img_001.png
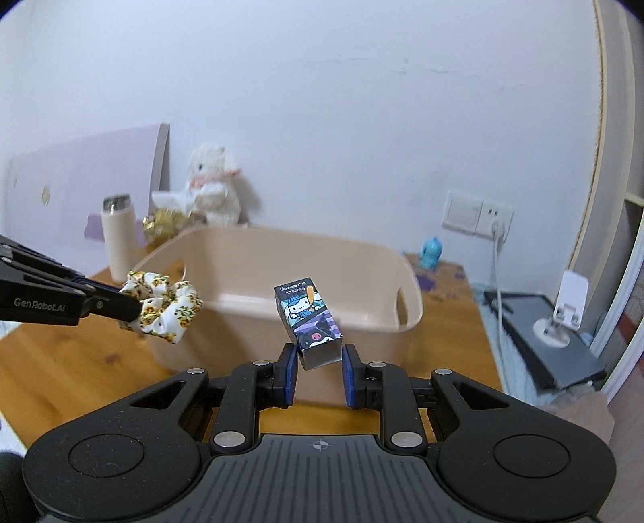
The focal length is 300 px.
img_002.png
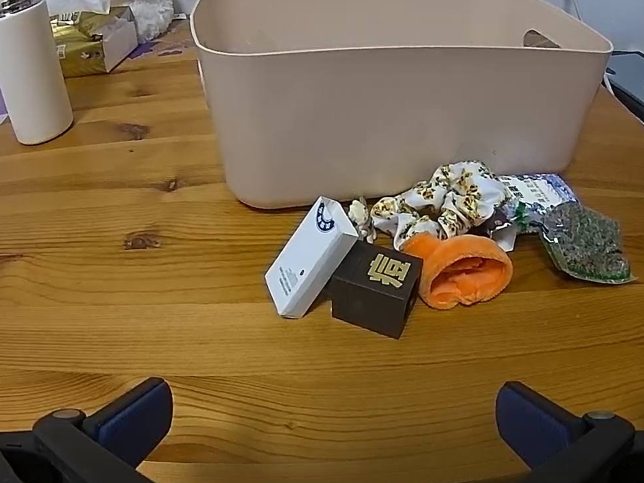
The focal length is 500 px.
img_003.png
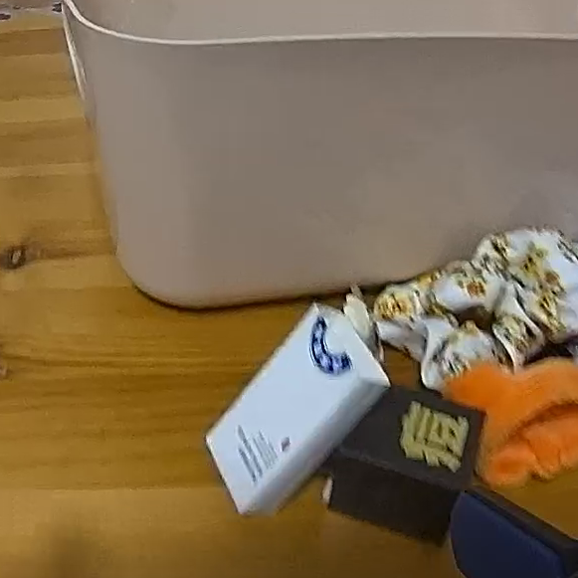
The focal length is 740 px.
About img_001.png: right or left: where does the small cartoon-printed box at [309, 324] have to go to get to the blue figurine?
right
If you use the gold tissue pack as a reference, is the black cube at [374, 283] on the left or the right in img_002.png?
right
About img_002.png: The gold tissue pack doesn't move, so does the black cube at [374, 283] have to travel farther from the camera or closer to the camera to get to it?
farther
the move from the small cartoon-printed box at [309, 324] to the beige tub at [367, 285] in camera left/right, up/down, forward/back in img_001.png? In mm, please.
right: 71mm / up: 15mm / forward: 278mm
